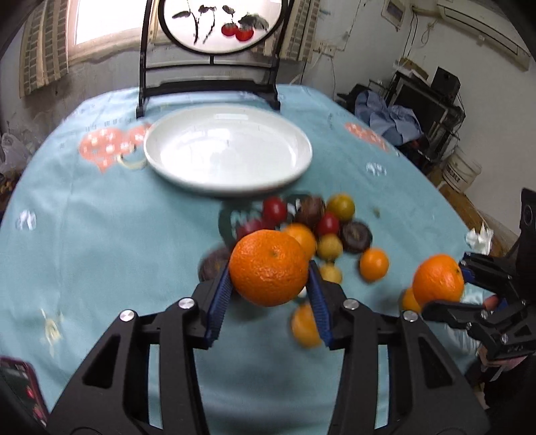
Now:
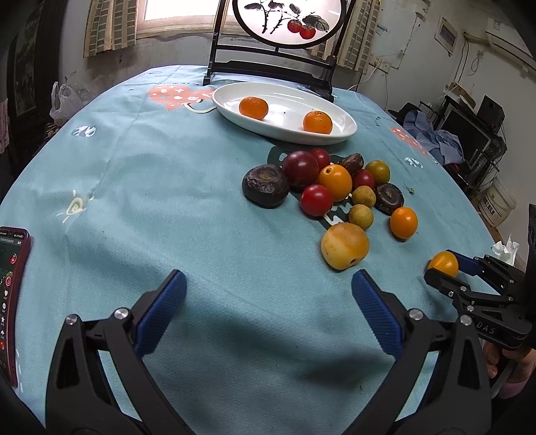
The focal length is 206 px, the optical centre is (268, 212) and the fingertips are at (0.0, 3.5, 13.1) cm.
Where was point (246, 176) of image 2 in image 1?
[200, 269]
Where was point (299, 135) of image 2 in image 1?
[248, 187]
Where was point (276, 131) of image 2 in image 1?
[221, 188]
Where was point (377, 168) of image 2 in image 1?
[340, 206]
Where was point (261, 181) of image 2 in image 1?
[216, 274]
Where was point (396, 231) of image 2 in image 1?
[367, 275]
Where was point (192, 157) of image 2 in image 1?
[139, 244]
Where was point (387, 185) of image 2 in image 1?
[353, 225]
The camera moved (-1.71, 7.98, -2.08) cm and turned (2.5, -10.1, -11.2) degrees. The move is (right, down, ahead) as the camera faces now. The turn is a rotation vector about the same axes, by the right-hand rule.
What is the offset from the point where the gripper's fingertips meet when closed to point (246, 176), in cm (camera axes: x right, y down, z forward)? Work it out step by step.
In image 1: (200, 269)
Lens distortion: small
With the camera's turn undone = (200, 269) rotated by (-2.5, 10.1, 11.2) degrees = (228, 266)
Parallax in y = 266 - 176 = 90 px
Pixels from centre = 266 - 212 = 54 px
Depth = (focal length · move down - pixels from centre · move ahead) / parallax = (206 · 7.98 - 54 · (-2.08)) / 90 = (1643.88 - (-112.32)) / 90 = 1756.2 / 90 = 19.5 cm
Right of the camera = (x - centre x) · depth / focal length = (246 - 268) · 19.5 / 206 = -2.1 cm
Down from the camera = (y - centre y) · depth / focal length = (176 - 212) · 19.5 / 206 = -3.4 cm
Offset = (right, down, depth) - fingertips = (-2.1, -3.4, 19.5) - (0.0, 3.5, 13.1) = (-2.1, -6.9, 6.4) cm
Would the fingertips close on that exact spot? no
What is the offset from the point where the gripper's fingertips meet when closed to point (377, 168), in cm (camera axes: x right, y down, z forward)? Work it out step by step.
In image 1: (340, 206)
Lens distortion: too large to triangulate
Estimated depth ≈ 23.7 cm
Right of the camera ≈ 14.3 cm
Down from the camera ≈ -5.7 cm
Offset = (right, down, depth) - fingertips = (14.3, -5.7, 23.7) - (0.0, 3.5, 13.1) = (14.3, -9.2, 10.6) cm
Would the fingertips close on that exact spot? no
